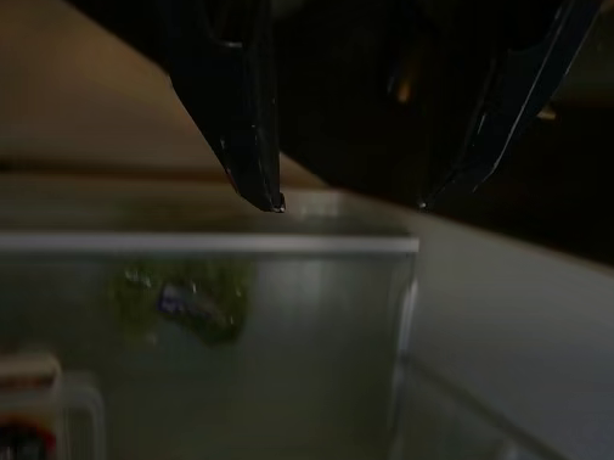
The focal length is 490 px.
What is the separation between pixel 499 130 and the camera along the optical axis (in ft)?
0.266

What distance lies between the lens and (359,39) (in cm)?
80.2

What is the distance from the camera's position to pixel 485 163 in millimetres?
89

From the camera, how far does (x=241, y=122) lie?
7.9 cm

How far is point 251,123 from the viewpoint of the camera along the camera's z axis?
8.0 centimetres

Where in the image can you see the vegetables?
(182, 301)

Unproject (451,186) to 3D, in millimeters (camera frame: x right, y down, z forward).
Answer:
(28, -8, 96)

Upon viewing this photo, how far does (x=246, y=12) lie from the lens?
0.070 m

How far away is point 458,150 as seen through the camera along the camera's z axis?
8.6 centimetres

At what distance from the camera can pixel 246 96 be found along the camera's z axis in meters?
0.075

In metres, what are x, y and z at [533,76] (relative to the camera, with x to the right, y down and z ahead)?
(0.034, -0.023, 0.074)
